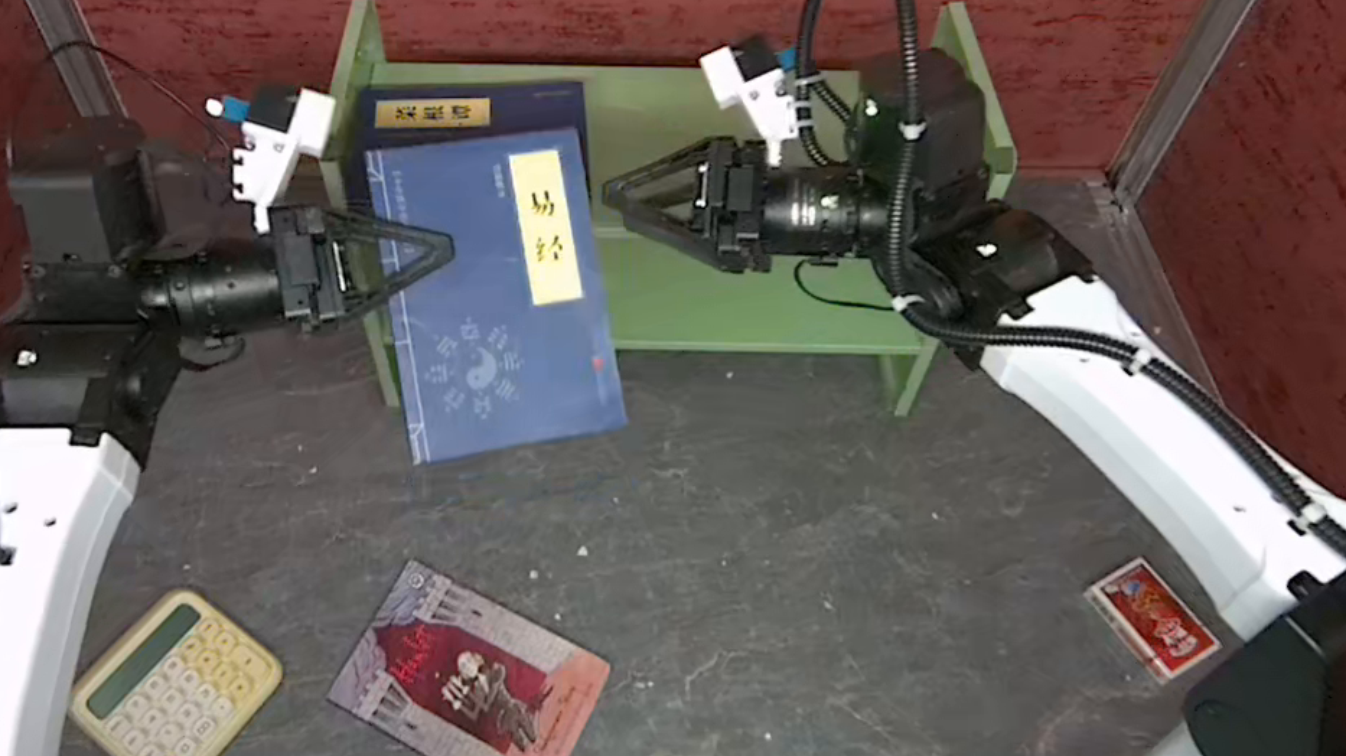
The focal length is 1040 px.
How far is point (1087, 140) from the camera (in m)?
1.244
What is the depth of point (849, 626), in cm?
90.1
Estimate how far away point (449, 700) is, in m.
0.848
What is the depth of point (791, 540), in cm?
95.0
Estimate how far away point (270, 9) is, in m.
1.090
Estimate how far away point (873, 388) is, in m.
1.050
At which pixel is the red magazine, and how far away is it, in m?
(475, 693), 0.848 m
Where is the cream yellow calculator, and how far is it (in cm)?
(185, 683), 83.7 cm
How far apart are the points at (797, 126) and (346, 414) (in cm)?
56.1
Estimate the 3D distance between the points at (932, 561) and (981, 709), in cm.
12.7
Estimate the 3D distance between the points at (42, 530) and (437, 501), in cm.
53.9
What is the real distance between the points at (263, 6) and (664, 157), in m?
0.624
